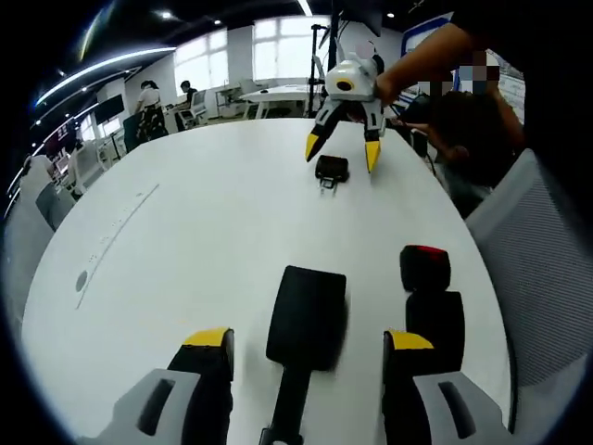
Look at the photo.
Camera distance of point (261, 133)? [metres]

0.467

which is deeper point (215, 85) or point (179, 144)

point (215, 85)

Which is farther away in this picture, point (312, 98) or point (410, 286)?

point (312, 98)

